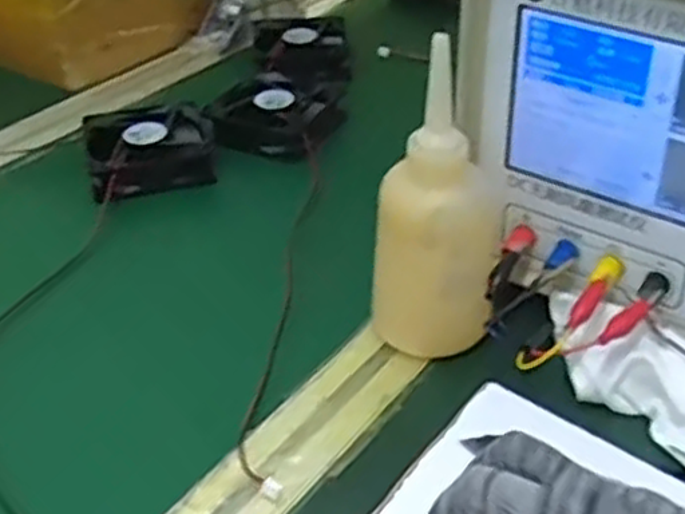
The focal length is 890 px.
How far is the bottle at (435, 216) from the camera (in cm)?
44.4
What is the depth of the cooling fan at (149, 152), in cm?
60.9
